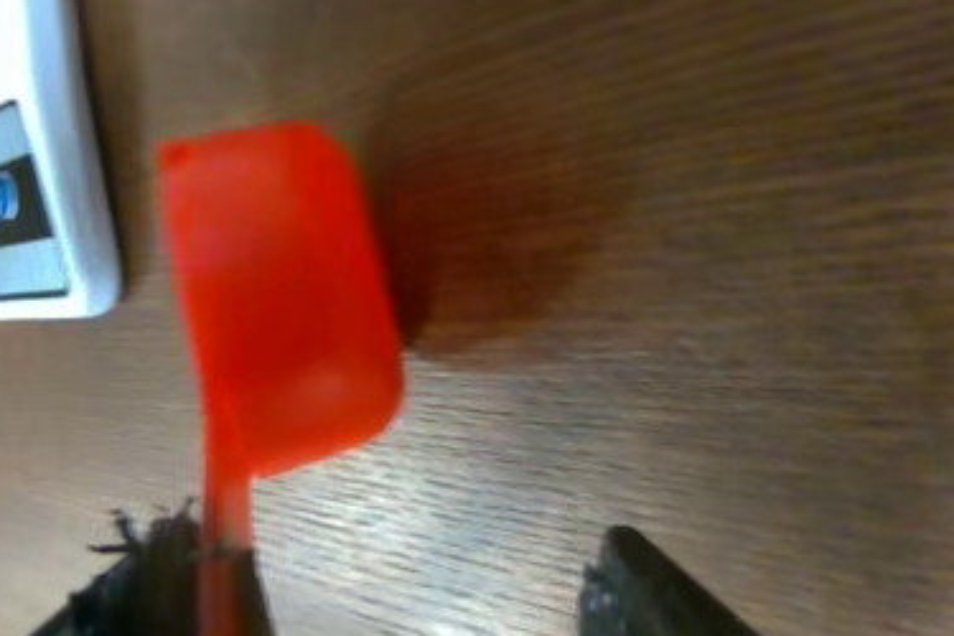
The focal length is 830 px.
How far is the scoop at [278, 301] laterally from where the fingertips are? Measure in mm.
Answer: left 20 mm
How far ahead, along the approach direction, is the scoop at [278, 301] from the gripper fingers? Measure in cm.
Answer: 4.1 cm
